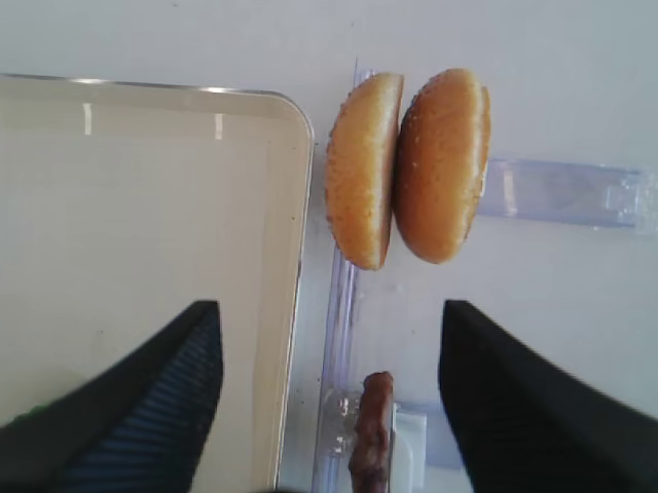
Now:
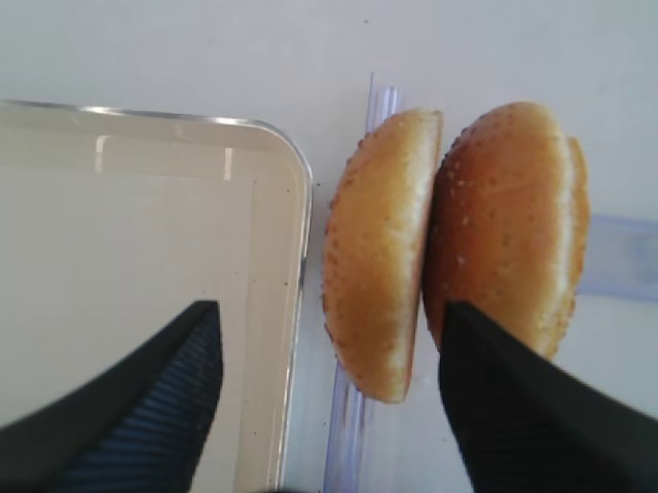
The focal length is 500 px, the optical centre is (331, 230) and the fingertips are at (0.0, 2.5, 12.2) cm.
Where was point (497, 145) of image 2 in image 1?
[437, 92]
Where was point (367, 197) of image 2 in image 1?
[355, 119]
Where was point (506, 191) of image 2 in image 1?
[441, 117]
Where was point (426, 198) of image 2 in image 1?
[391, 120]
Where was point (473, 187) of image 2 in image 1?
[422, 118]
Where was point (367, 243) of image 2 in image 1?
[354, 146]
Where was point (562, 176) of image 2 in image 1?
[475, 106]
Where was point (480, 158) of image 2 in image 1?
[427, 101]
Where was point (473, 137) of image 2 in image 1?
[424, 90]
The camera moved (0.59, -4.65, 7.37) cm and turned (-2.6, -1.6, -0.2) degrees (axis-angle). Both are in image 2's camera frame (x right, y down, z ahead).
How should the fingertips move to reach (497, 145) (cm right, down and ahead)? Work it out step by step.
Match in image 1: (437, 92)
Lens distortion: small
Corrected for the turn = (437, 92) rotated by (2.6, 1.6, 0.2) degrees = (454, 67)
Parallax in y = 67 − 145 = -78 px
Pixels from centre = 67 − 230 = -163 px
Depth = (focal length × move down − pixels from centre × move ahead) ÷ parallax = (500 × (-4.65) − (-163) × 7.37) ÷ (-78) = (-2325 − (-1201.31)) ÷ (-78) = -1123.69 ÷ (-78) = 14.4 cm
Right of the camera = (x − centre x) × depth ÷ focal length = (497 − 331) × 14.4 ÷ 500 = 4.8 cm
Down from the camera = (y − centre y) × depth ÷ focal length = (145 − 230) × 14.4 ÷ 500 = -2.4 cm
Offset = (right, down, depth) − fingertips = (4.8, -2.4, 14.4) − (0.0, 2.5, 12.2) = (4.8, -4.9, 2.2) cm
Would closing now pinch that exact spot? no
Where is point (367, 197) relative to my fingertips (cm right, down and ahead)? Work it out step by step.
Match in image 1: (355, 119)
Lens distortion: small
Corrected for the turn = (355, 119) rotated by (2.6, 1.6, 0.2) degrees = (370, 95)
Parallax in y = 95 − 197 = -102 px
Pixels from centre = 95 − 230 = -135 px
Depth = (focal length × move down − pixels from centre × move ahead) ÷ parallax = (500 × (-4.65) − (-135) × 7.37) ÷ (-102) = (-2325 − (-994.95)) ÷ (-102) = -1330.05 ÷ (-102) = 13.0 cm
Right of the camera = (x − centre x) × depth ÷ focal length = (367 − 331) × 13.0 ÷ 500 = 0.9 cm
Down from the camera = (y − centre y) × depth ÷ focal length = (197 − 230) × 13.0 ÷ 500 = -0.9 cm
Offset = (right, down, depth) − fingertips = (0.9, -0.9, 13.0) − (0.0, 2.5, 12.2) = (0.9, -3.4, 0.8) cm
Would closing now pinch that exact spot? no
